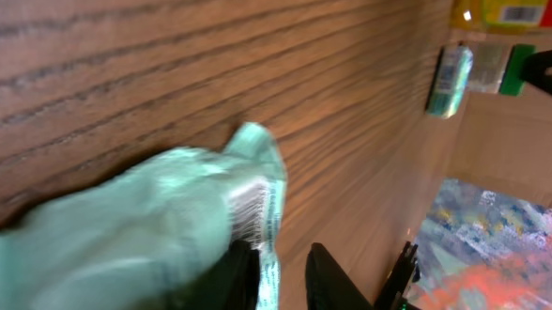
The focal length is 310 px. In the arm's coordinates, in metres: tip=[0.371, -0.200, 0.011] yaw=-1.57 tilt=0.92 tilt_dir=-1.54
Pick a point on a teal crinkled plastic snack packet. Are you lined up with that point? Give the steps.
Teal crinkled plastic snack packet: pixel (118, 242)
Going straight down, the gripper lands at: (262, 250)
Offset right in the image: about -0.039 m
Offset up in the image: about 0.029 m
Image right, in the arm's axes = (cos(yaw), sin(yaw)) = (cos(-1.57), sin(-1.57)) = (0.001, -1.000)
Image up, in the arm's axes = (-sin(yaw), cos(yaw)) = (1.000, 0.001)
Move = offset right * image right + offset up * image up = -0.039 * (0.001, -1.000) + 0.029 * (1.000, 0.001) = (0.029, 0.039) m
Target = tip + move = (0.371, -0.200) + (0.029, 0.039) = (0.400, -0.161) m
Distance to move = sqrt(0.029^2 + 0.039^2) = 0.049 m
Lined up (within 0.02 m)? 0.049 >= 0.02, so no
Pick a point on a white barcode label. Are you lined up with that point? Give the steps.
White barcode label: pixel (523, 15)
Going straight down, the gripper lands at: (262, 250)
Offset right in the image: about 0.349 m
Offset up in the image: about 0.069 m
Image right, in the arm's axes = (cos(yaw), sin(yaw)) = (cos(-1.57), sin(-1.57)) = (0.001, -1.000)
Image up, in the arm's axes = (-sin(yaw), cos(yaw)) = (1.000, 0.001)
Move = offset right * image right + offset up * image up = 0.349 * (0.001, -1.000) + 0.069 * (1.000, 0.001) = (0.069, -0.349) m
Target = tip + move = (0.371, -0.200) + (0.069, -0.349) = (0.440, -0.549) m
Distance to move = sqrt(0.069^2 + (-0.349)^2) = 0.356 m
Lined up (within 0.02 m)? 0.356 >= 0.02, so no
